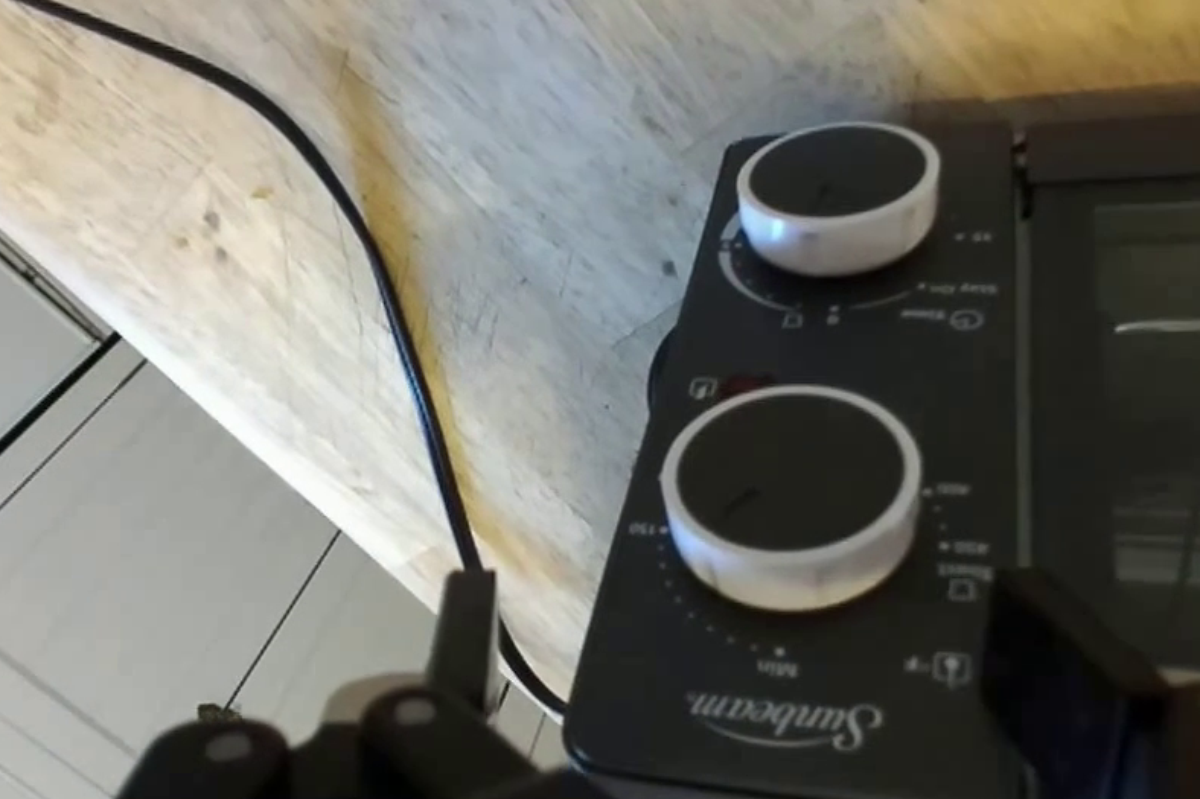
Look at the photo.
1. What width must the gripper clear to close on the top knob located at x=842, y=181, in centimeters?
Approximately 4.0 cm.
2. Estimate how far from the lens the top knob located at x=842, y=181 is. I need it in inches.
Approximately 9.4 in.
